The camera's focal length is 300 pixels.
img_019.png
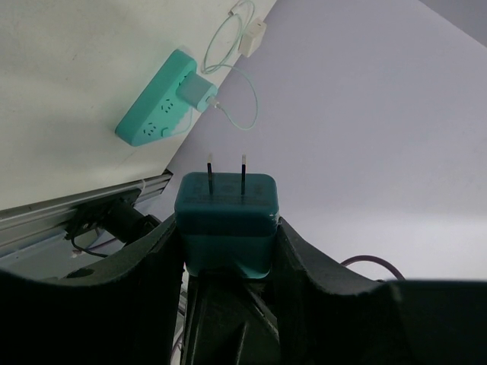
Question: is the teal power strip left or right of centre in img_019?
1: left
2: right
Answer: 1

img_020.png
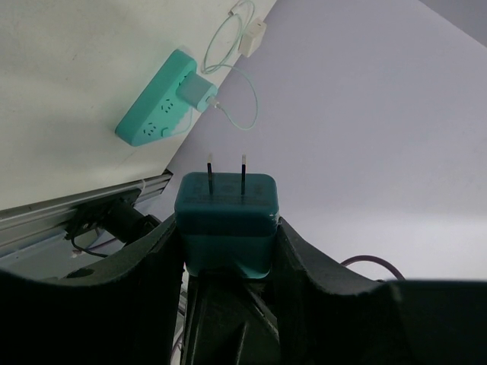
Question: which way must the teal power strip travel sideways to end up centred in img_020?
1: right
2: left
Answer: 1

